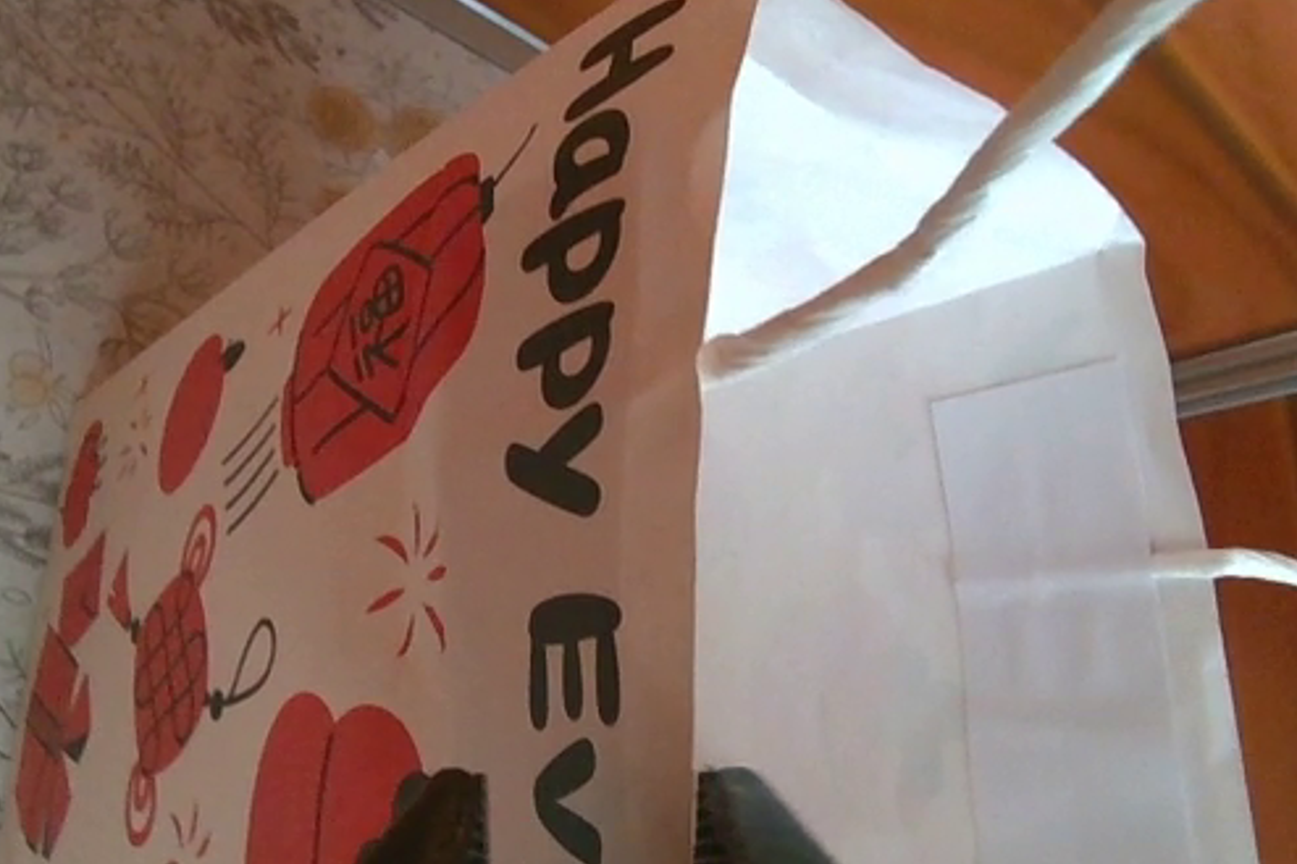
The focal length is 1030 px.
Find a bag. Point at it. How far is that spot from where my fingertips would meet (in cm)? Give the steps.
Where the fingertips would meet: at (591, 814), depth ≈ 9.6 cm
Bag: at (447, 518), depth ≈ 13.5 cm
Forward = object depth − fingertip depth = 13.5 − 9.6 = 3.9 cm
Right of the fingertips ≈ -1.8 cm
Down from the fingertips ≈ -2.5 cm
Total distance = √(forward² + right² + down²) = √(3.9² + (-1.8)² + (-2.5)²) = 5.0 cm
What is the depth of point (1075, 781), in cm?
20.2
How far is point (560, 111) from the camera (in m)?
0.136
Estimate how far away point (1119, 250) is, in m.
0.196
